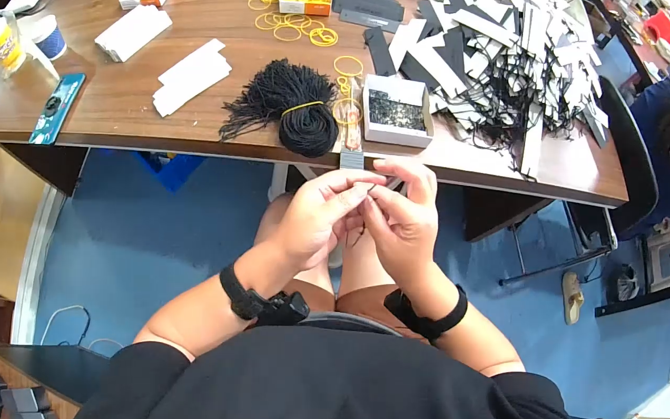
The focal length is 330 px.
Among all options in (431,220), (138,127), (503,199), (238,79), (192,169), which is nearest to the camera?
(431,220)

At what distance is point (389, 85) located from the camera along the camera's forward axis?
1.601 feet

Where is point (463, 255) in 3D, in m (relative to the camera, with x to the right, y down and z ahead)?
(0.528, 0.190, 1.250)

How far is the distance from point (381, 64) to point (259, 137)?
243 millimetres

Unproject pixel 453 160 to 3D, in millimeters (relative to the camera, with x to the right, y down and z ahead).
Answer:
(180, -71, 468)

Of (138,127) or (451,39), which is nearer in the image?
(138,127)

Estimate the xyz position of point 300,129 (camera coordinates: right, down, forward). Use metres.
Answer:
(-0.044, -0.103, 0.411)

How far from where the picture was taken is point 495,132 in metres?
0.497

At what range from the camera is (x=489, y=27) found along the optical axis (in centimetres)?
45.8

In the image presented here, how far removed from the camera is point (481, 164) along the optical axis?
1.556ft

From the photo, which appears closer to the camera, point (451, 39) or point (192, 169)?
point (451, 39)

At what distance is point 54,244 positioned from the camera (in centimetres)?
97.3

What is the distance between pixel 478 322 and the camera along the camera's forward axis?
1.180 ft

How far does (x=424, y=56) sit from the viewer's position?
49.6 centimetres

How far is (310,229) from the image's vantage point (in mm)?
305

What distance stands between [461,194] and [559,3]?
830 mm

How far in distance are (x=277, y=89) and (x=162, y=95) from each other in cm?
18.6

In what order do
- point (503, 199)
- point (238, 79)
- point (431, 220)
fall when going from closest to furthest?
point (431, 220) < point (238, 79) < point (503, 199)

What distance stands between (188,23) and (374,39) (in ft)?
1.177

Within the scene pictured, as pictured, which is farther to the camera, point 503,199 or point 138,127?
point 503,199

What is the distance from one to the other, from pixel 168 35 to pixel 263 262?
1.604 ft

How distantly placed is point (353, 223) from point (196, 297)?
0.193 meters

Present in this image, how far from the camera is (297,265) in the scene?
33.0cm
